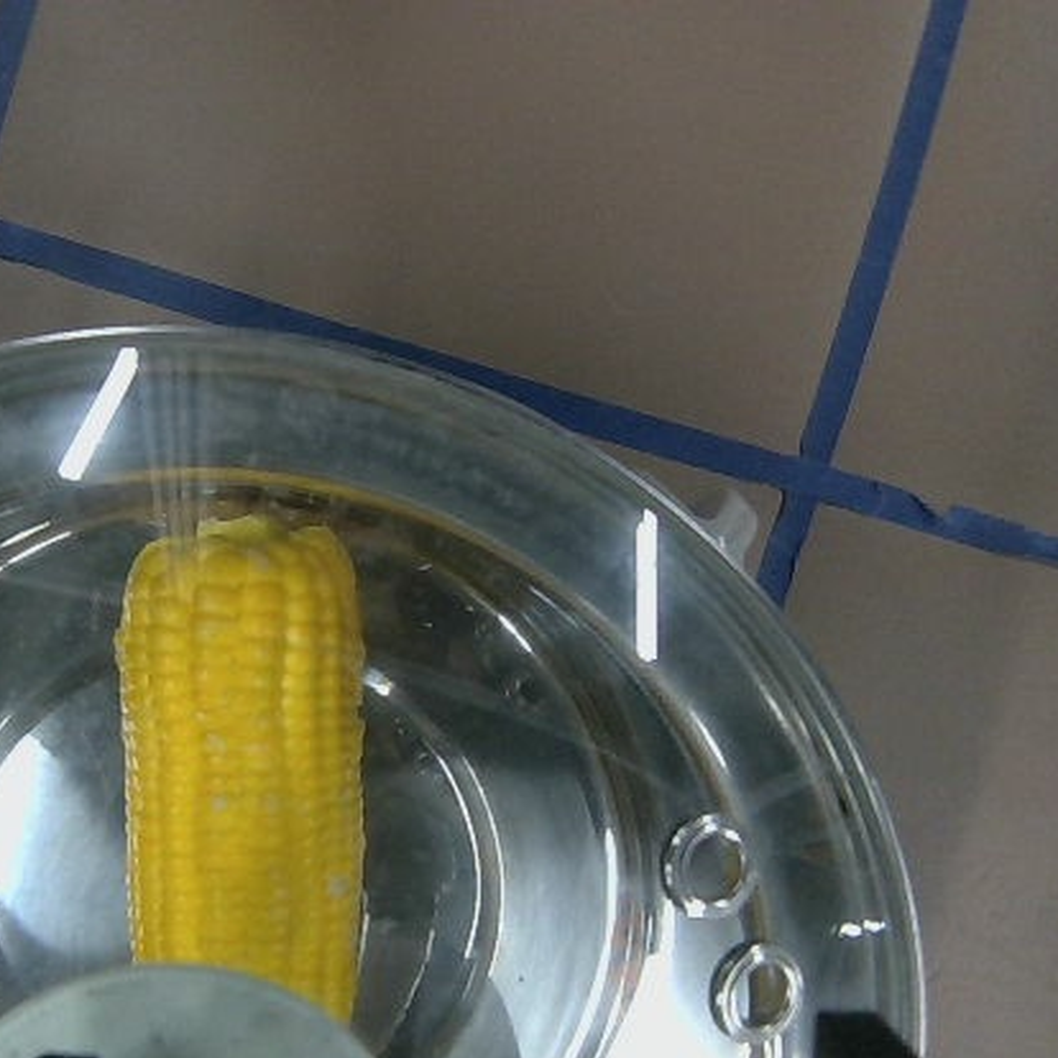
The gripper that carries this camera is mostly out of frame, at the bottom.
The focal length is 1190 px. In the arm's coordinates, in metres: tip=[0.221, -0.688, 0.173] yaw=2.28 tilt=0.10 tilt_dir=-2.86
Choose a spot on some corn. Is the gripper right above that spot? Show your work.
Corn: pixel (238, 637)
Where the gripper would land: (384, 842)
Offset right in the image ≈ -0.030 m
Offset up in the image ≈ 0.052 m
Image right, in the arm's axes = (cos(yaw), sin(yaw)) = (cos(2.28), sin(2.28)) = (-0.651, 0.759)
Image up, in the arm's axes = (-sin(yaw), cos(yaw)) = (-0.759, -0.651)
Move = offset right * image right + offset up * image up = -0.030 * (-0.651, 0.759) + 0.052 * (-0.759, -0.651) = (-0.020, -0.057) m
New position = tip + move = (0.221, -0.688) + (-0.020, -0.057) = (0.201, -0.745) m
Length of the move = sqrt((-0.020)^2 + (-0.057)^2) = 0.060 m
Lined up (within 0.02 m)? 0.060 >= 0.02, so no
